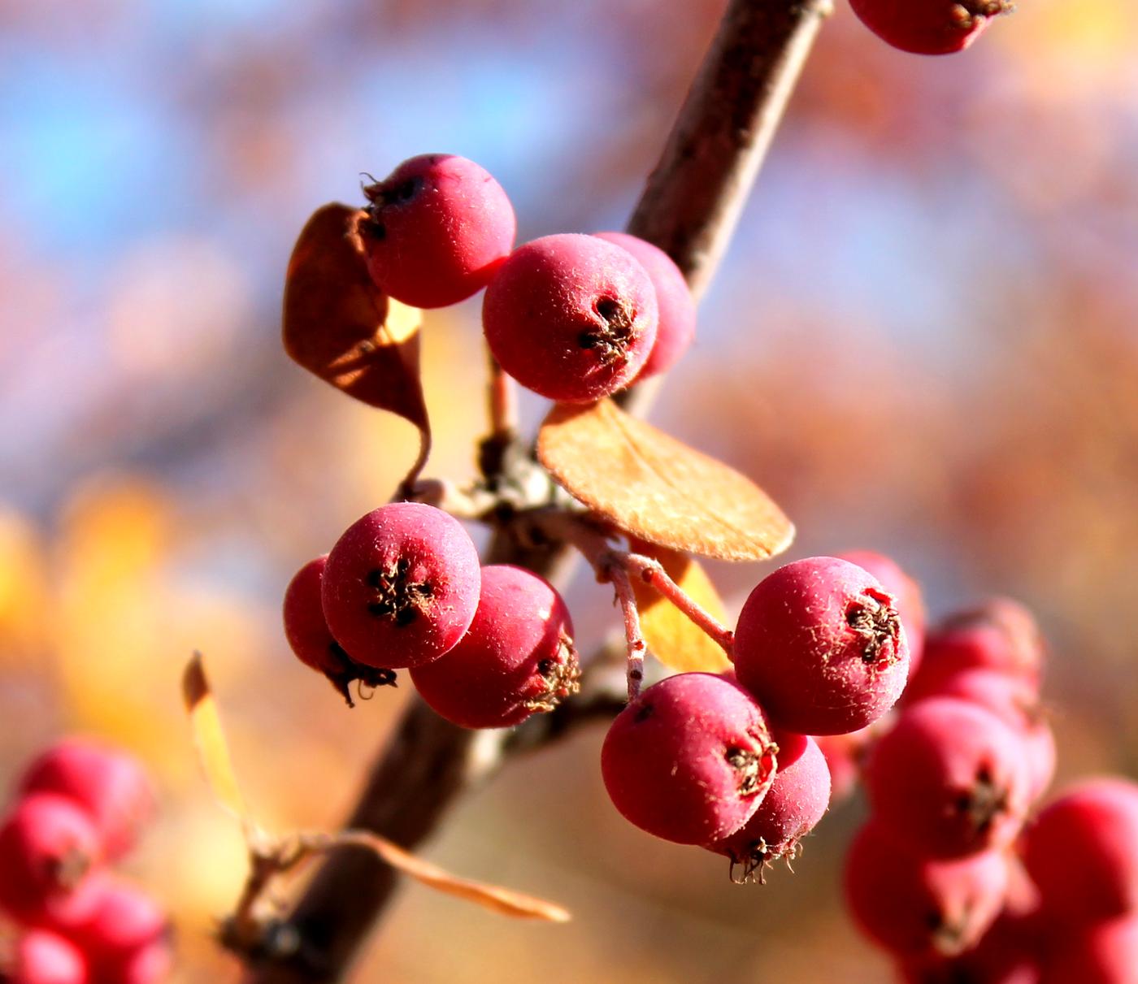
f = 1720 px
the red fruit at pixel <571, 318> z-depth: 9.6 centimetres
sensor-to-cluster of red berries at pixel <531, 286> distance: 9.7 centimetres
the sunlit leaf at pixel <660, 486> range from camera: 10.2 centimetres
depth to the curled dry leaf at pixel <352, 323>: 10.8 centimetres
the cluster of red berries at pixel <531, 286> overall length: 2.1 centimetres
